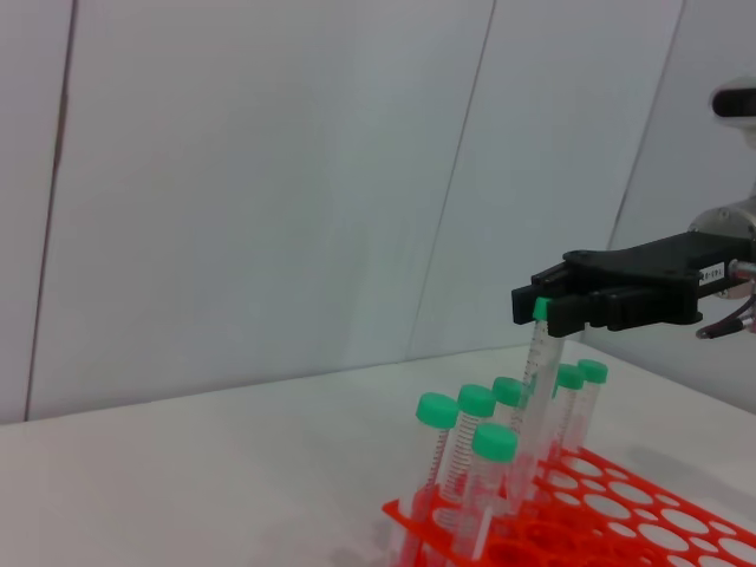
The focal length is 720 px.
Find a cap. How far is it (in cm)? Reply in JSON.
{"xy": [437, 412], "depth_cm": 36.2}
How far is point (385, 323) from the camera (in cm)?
73.4
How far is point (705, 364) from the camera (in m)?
0.929
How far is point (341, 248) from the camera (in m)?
0.653
